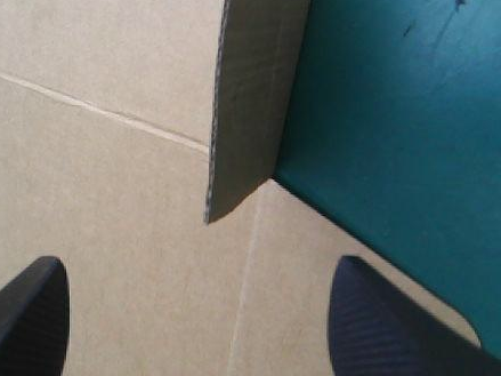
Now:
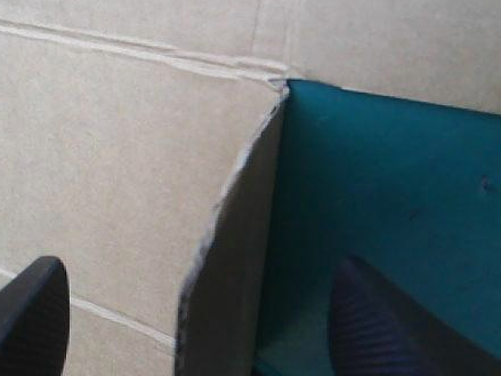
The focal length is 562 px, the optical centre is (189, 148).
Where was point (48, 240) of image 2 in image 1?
[132, 80]
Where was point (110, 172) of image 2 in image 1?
[187, 17]
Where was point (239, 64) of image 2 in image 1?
out of view
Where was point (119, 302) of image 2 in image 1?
[180, 127]
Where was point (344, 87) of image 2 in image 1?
out of view
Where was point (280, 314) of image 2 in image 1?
[301, 124]
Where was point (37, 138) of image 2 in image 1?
out of view
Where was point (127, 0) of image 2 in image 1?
out of view
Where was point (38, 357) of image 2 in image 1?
on the gripper
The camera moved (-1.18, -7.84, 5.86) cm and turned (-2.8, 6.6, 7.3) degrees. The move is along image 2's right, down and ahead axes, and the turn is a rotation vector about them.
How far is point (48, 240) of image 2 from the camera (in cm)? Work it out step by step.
Match in image 1: (132, 80)
Lens distortion: small
Corrected for the turn = (132, 80) rotated by (2.8, -6.6, -7.3) degrees = (55, 63)
Shift in y = 63 - 240 = -177 px
Pixels from centre = 63 - 148 = -85 px
Depth = (focal length × move down - pixels from centre × move ahead) / shift = (562 × (-7.84) - (-85) × 5.86) / (-177) = (-4406.08 - (-498.1)) / (-177) = -3907.98 / (-177) = 22.1 cm
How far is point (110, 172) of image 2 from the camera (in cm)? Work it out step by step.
Match in image 1: (187, 17)
Lens distortion: small
Corrected for the turn = (187, 17) rotated by (2.8, -6.6, -7.3) degrees = (103, -8)
Shift in y = -8 - 172 = -180 px
Pixels from centre = -8 - 148 = -156 px
Depth = (focal length × move down - pixels from centre × move ahead) / shift = (562 × (-7.84) - (-156) × 5.86) / (-180) = (-4406.08 - (-914.16)) / (-180) = -3491.92 / (-180) = 19.4 cm
